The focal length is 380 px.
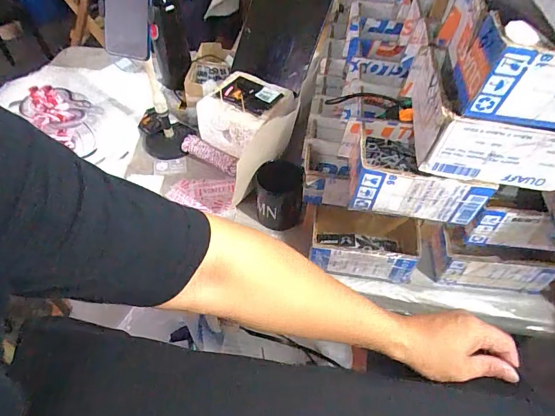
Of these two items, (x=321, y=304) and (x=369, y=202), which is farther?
(x=369, y=202)

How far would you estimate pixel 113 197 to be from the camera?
0.256 m

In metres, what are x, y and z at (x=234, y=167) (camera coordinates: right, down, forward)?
(-0.086, -0.079, 0.746)

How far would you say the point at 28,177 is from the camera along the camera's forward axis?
20.3cm

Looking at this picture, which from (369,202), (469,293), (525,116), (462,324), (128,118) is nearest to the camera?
(525,116)

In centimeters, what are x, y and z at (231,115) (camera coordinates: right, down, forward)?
(-8.6, -17.3, 70.6)

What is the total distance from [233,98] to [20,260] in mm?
565

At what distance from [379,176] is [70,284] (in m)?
0.332

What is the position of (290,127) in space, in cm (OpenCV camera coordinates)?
(2.0, -12.5, 59.6)

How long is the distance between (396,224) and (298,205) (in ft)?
0.531

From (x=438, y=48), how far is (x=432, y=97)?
0.217 feet

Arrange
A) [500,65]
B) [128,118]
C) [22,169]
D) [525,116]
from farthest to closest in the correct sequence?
[128,118] > [525,116] > [500,65] > [22,169]

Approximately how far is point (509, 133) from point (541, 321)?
349 mm

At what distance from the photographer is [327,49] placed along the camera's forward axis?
2.598 ft

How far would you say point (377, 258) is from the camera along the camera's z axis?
564mm

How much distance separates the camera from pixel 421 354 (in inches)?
15.74

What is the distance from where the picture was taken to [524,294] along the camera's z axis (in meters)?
0.602

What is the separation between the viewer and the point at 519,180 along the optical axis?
1.409 feet

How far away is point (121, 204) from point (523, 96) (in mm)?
350

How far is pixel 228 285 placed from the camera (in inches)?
12.58

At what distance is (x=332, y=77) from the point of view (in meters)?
0.699

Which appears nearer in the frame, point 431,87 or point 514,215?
point 431,87

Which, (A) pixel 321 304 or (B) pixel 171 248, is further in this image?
(A) pixel 321 304
